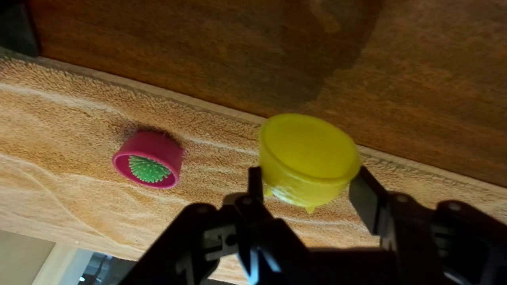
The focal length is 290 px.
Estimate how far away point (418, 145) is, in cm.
22.8
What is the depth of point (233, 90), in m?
0.215
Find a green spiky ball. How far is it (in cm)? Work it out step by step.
Location: (148, 170)
Edges: (129, 164), (167, 177)
Apparent size = sqrt((167 - 129)^2 + (177 - 164)^2) = 40 px
Physical size ≈ 3.6 cm
Distance from the camera = focal length * physical size / apparent size = 290 * 3.6 / 40 = 26.1 cm
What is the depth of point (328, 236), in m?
0.390
